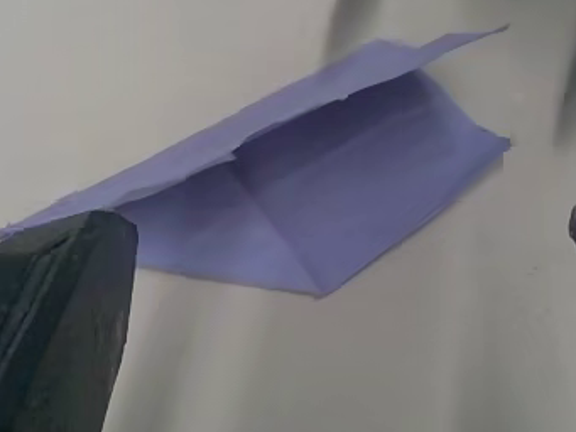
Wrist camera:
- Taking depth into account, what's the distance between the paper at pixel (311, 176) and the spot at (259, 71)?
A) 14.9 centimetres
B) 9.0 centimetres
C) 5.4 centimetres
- C)
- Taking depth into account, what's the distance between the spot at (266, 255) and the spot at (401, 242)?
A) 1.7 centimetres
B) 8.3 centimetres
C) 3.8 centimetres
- C)
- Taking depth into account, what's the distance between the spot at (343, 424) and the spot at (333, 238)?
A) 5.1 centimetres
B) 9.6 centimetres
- A)
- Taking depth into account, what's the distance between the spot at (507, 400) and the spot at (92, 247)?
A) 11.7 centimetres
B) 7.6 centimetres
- A)
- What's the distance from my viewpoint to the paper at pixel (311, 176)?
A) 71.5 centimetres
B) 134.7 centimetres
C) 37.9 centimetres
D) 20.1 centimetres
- D)
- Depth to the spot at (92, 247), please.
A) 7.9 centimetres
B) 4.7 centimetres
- A)
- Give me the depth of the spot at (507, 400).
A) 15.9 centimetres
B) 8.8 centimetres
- A)
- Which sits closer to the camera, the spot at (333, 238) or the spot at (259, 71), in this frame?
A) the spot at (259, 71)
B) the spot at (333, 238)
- B)
